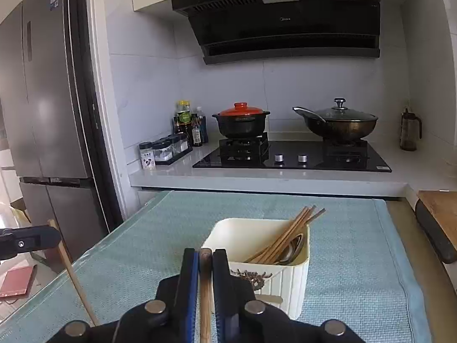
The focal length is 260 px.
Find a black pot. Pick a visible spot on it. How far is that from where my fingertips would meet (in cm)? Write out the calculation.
Where the fingertips would meet: at (205, 258), depth ≈ 12.9 cm
Black pot: at (248, 126), depth ≈ 104.1 cm
Forward = object depth - fingertip depth = 104.1 - 12.9 = 91.2 cm
Right of the fingertips ≈ 18.6 cm
Down from the fingertips ≈ -28.7 cm
Total distance = √(forward² + right² + down²) = √(91.2² + 18.6² + (-28.7)²) = 97.4 cm
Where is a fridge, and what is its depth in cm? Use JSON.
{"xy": [56, 155], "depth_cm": 113.1}
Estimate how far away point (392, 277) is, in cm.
39.3
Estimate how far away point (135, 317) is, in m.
0.066
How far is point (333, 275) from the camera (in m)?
0.446
